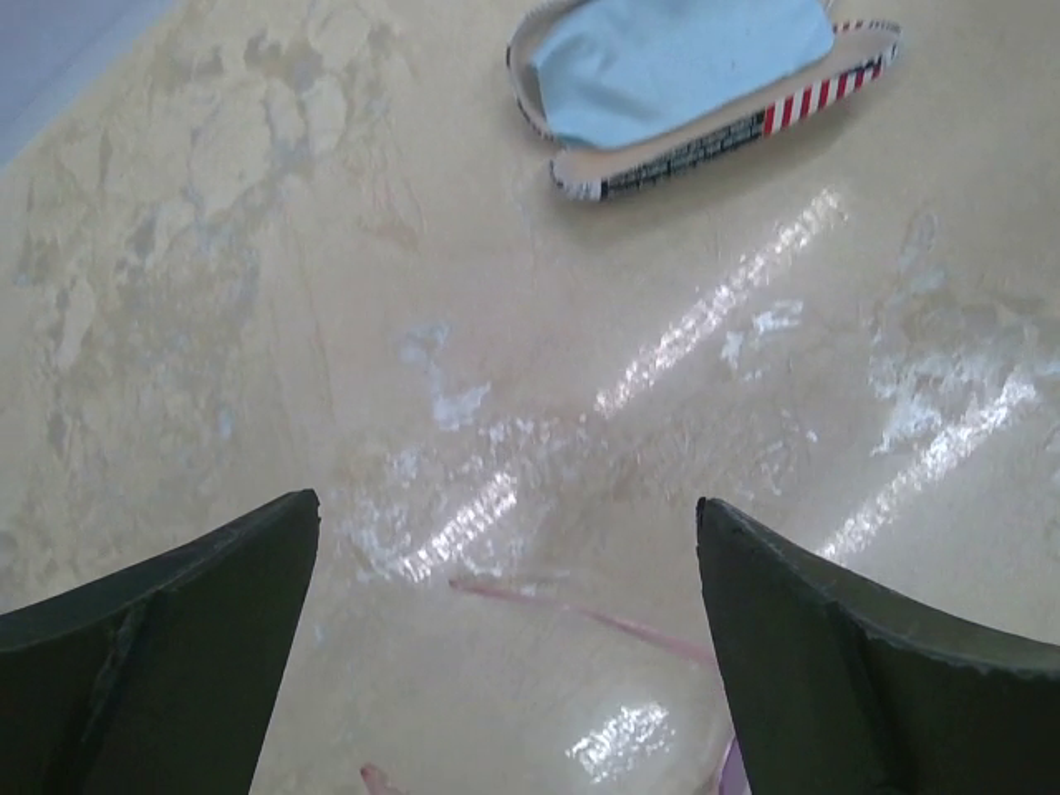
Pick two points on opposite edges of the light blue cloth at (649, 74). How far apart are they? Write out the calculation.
Real span ≈ 12.0 cm
Opposite edges: (537, 74), (792, 74)
Apparent span = 792 - 537 = 255 px
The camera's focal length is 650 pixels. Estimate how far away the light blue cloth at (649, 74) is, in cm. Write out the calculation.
Depth = focal length * real span / apparent span = 650 * 12.0 / 255 = 30.6 cm
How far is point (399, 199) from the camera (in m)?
0.335
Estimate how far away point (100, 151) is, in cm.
35.9
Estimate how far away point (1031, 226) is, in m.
0.297
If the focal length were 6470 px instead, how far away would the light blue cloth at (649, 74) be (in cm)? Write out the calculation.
Depth = focal length * real span / apparent span = 6470 * 12.0 / 255 = 304.5 cm
